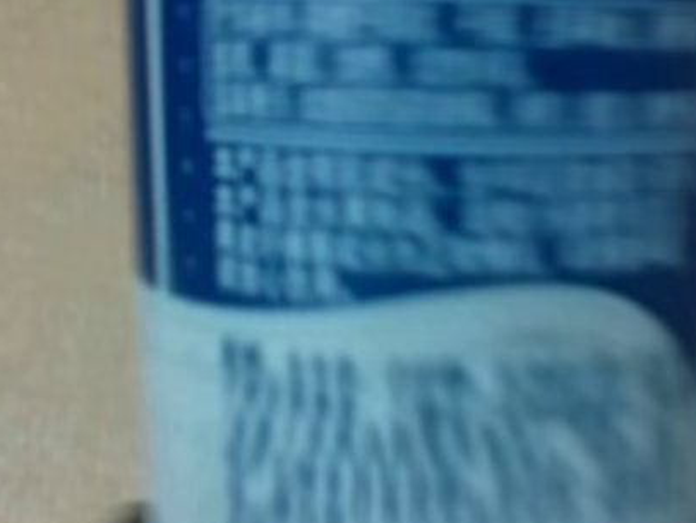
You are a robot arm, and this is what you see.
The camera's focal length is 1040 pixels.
Q1. is pixel 446,376 further away than 4 centimetres from cam
(Y/N)
A1. Y.

Q2. Pixel 132,273 — depth? Round it. Don't use digits.
A2. Fifteen centimetres.

Q3. Looking at this photo, what's the depth of pixel 126,467? Round it. Don't use digits.
A3. Fifteen centimetres.

Q4. How much distance separates the camera from pixel 444,143? Round it. Don't use digits.
A4. Eight centimetres.

Q5. ok so pixel 518,96 and pixel 112,419, which one is further away from the camera in this shot
A5. Pixel 112,419.

